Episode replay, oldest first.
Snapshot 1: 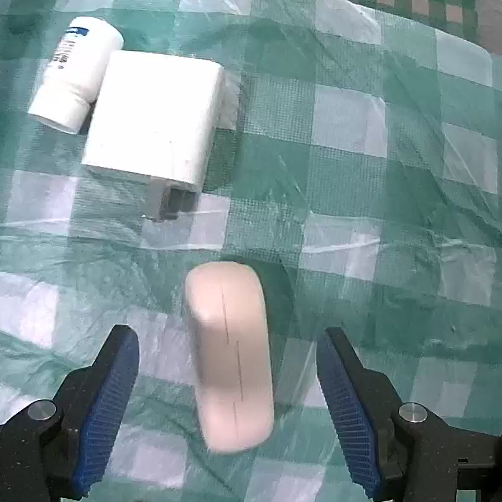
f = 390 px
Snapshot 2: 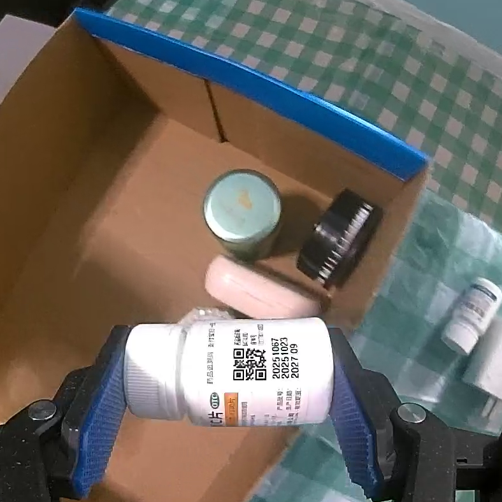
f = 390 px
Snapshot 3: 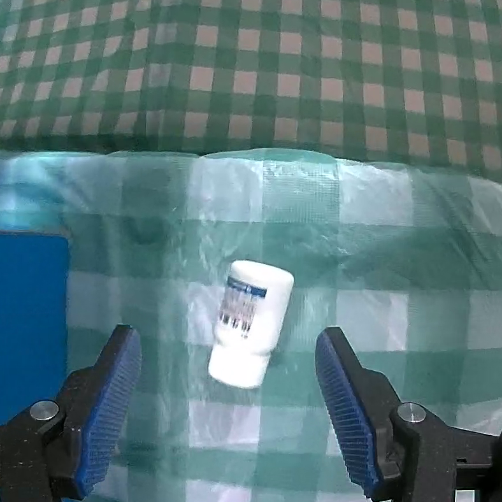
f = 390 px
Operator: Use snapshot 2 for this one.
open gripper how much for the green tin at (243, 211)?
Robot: The green tin at (243, 211) is approximately 1.7 in in width.
